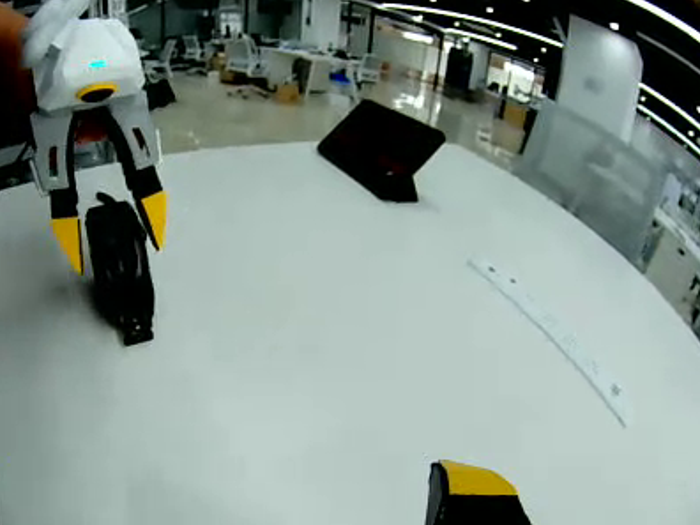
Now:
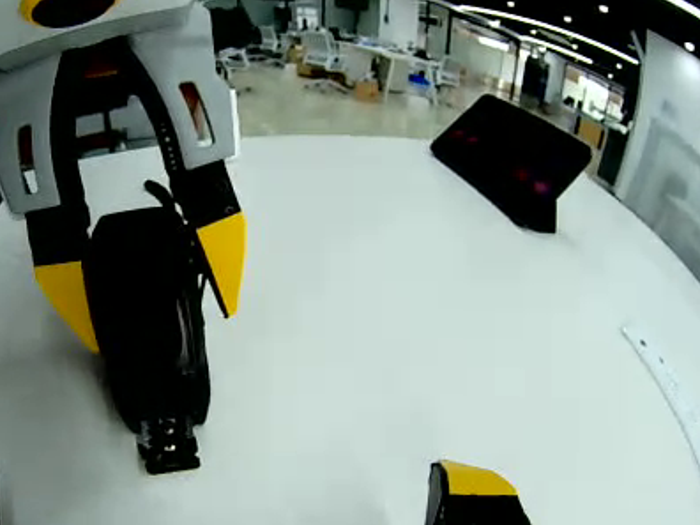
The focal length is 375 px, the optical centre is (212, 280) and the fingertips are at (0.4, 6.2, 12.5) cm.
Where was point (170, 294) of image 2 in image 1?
[133, 238]
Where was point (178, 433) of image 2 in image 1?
[140, 320]
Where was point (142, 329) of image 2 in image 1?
[117, 257]
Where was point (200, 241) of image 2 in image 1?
[143, 207]
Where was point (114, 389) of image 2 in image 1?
[100, 297]
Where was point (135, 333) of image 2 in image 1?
[114, 259]
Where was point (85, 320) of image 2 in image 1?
[80, 254]
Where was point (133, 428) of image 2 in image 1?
[112, 321]
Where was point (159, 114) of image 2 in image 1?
[122, 142]
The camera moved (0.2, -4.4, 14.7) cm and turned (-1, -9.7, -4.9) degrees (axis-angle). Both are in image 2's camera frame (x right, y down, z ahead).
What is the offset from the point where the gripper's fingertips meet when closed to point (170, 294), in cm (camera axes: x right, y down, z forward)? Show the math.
Match in image 1: (133, 238)
Lens distortion: small
With the camera's turn undone = (133, 238) rotated by (1, 9.7, 4.9) degrees = (201, 228)
Parallax in y = 228 − 294 = -66 px
Pixels from centre = 228 − 280 = -52 px
Depth = (focal length × move down − pixels from centre × move ahead) / parallax = (375 × (-4.4) − (-52) × 14.7) / (-66) = (-1650 − (-764.4)) / (-66) = -885.6 / (-66) = 13.4 cm
Right of the camera = (x − centre x) × depth / focal length = (170 − 212) × 13.4 / 375 = -1.5 cm
Down from the camera = (y − centre y) × depth / focal length = (294 − 280) × 13.4 / 375 = 0.5 cm
Offset = (right, down, depth) − fingertips = (-1.5, 0.5, 13.4) − (0.4, 6.2, 12.5) = (-1.9, -5.7, 0.9) cm
Between the fingers? no
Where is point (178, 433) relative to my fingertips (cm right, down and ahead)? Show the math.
Match in image 1: (140, 320)
Lens distortion: too large to triangulate
Depth by eye ≈ 15.7 cm
Right of the camera ≈ -1.5 cm
Down from the camera ≈ 6.8 cm
Offset = (right, down, depth) − fingertips = (-1.5, 6.8, 15.7) − (0.4, 6.2, 12.5) = (-1.9, 0.6, 3.2) cm
Between the fingers? no
